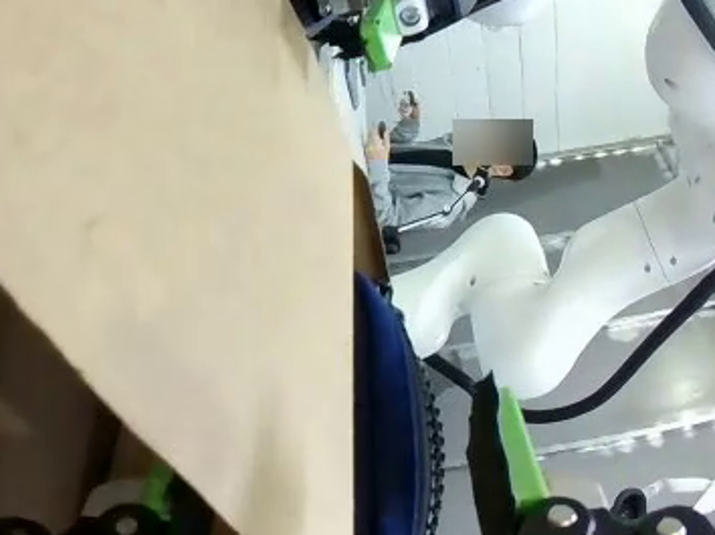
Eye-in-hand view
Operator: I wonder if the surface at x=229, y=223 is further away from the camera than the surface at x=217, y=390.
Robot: yes
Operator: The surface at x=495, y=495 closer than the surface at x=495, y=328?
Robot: yes
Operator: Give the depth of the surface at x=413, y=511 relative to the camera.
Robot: 27.7 centimeters
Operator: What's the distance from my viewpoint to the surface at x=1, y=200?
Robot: 8.9 centimeters
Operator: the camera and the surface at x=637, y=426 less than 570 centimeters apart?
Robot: yes
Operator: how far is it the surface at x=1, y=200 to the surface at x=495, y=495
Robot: 9.7 centimeters
